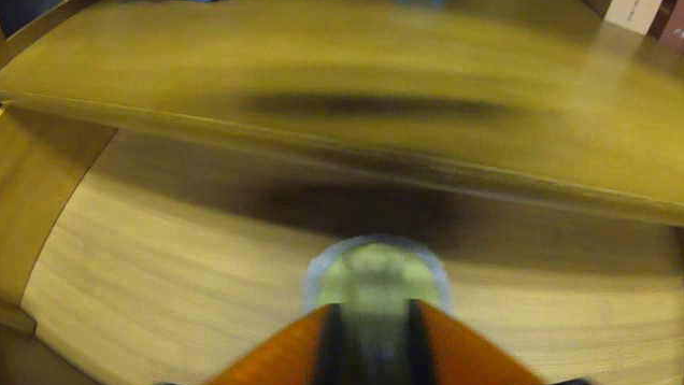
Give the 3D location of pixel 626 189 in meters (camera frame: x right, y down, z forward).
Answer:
(0.093, 0.001, 0.088)

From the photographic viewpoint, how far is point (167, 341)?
174mm

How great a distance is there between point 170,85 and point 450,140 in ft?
0.347

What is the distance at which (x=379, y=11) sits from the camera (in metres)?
0.156

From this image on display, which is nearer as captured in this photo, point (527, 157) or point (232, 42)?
point (527, 157)

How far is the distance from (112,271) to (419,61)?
0.764 feet

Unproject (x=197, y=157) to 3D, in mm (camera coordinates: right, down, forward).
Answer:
(-110, -29, 250)

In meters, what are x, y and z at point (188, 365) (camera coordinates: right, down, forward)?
(-0.090, 0.115, 0.167)

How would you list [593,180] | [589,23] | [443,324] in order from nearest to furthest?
1. [593,180]
2. [443,324]
3. [589,23]

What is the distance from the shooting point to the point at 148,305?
0.608 feet

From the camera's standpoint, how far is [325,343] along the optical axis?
0.115 meters

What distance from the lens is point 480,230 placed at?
0.206 metres

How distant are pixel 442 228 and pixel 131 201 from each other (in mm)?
218

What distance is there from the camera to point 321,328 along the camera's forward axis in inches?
4.97

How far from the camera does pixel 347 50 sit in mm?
130

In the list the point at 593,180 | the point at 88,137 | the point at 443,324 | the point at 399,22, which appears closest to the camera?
the point at 593,180

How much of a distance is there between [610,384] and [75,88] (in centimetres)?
35.7

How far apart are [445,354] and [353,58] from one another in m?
0.127

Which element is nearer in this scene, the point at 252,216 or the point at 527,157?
the point at 527,157

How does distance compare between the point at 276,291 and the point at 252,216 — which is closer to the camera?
the point at 276,291

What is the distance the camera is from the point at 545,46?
5.54 inches

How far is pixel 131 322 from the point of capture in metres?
0.179

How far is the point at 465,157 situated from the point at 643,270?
0.219m
